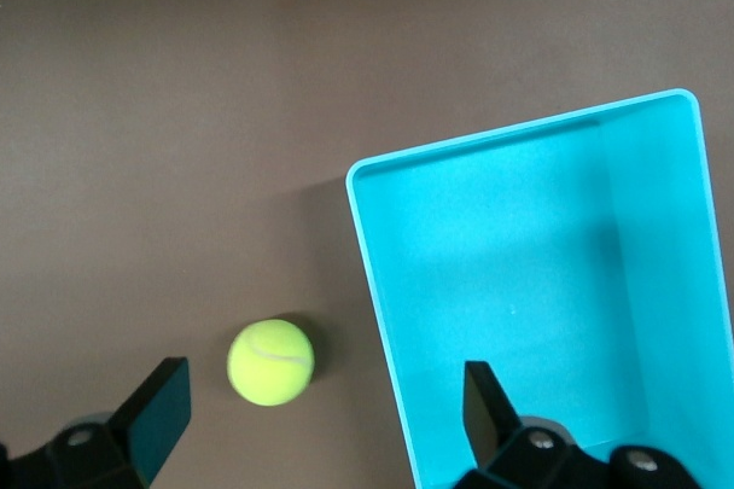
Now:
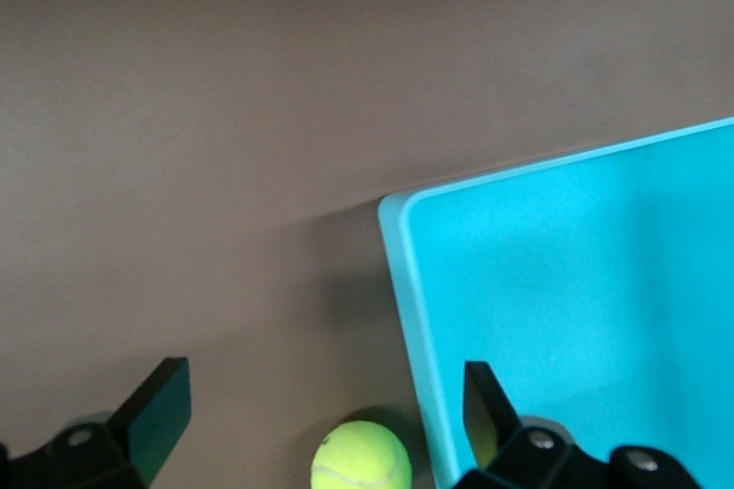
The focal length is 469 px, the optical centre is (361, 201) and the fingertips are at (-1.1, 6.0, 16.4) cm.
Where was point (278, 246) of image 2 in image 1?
[271, 211]
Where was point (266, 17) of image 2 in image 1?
[264, 25]
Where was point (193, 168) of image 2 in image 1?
[207, 148]
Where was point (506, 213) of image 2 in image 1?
[456, 177]
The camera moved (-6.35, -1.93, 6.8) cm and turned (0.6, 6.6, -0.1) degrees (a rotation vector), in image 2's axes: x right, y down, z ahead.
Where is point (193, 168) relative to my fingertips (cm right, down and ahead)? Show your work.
Match in image 1: (207, 148)
Lens distortion: small
Without the rotation = (207, 148) rotated by (-0.6, -6.6, 0.1) degrees = (145, 150)
Shift in x = 145 − 193 = -48 px
Pixels from centre = 145 − 361 = -216 px
Depth = (focal length × move right − pixels from centre × move ahead) / shift = (469 × (-6.35) − (-216) × 6.8) / (-48) = (-2978.15 − (-1468.8)) / (-48) = -1509.35 / (-48) = 31.4 cm
Right of the camera = (x − centre x) × depth / focal length = (193 − 361) × 31.4 / 469 = -11.2 cm
Down from the camera = (y − centre y) × depth / focal length = (168 − 201) × 31.4 / 469 = -2.2 cm
Offset = (right, down, depth) − fingertips = (-11.2, -2.2, 31.4) − (-1.1, 6.0, 16.4) = (-10.1, -8.2, 15.0) cm
Between the fingers? no
